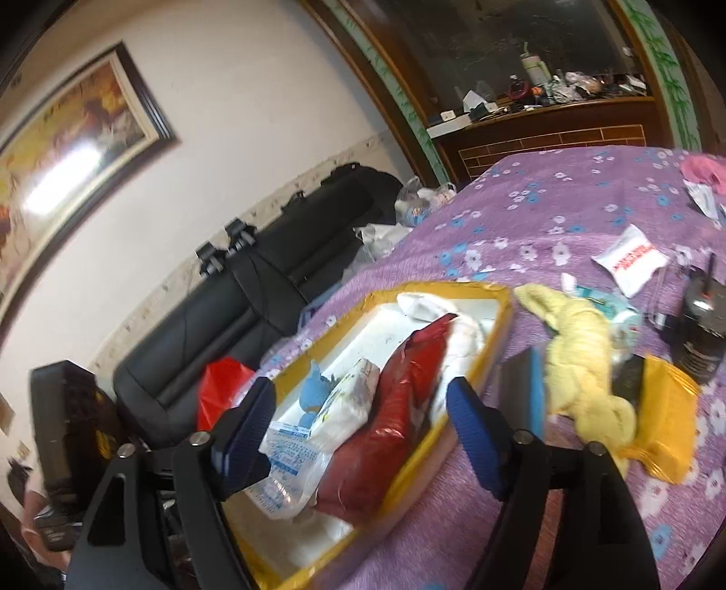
Depth reading at point (307,146), in meters?
Answer: 1.429
Would you say point (531,402) or point (228,437) is farther from the camera?
Answer: point (531,402)
How much further from the lens than point (514,119) is point (297,71), in meters?
Answer: 0.377
Which is closer: point (260,278), point (328,402)?
Answer: point (328,402)
need distance point (307,146) to point (260,278)
[meters]
Answer: 0.873
